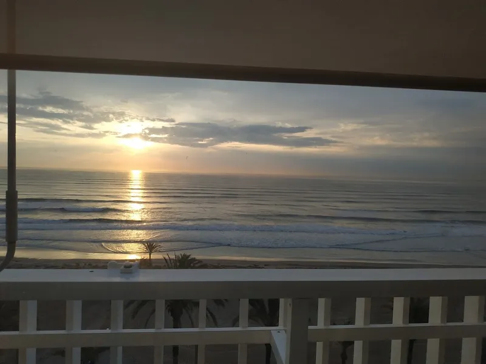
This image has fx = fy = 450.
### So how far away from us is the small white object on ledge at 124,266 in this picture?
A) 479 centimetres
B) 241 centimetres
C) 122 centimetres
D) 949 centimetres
C

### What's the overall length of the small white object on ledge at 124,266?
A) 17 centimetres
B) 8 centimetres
B

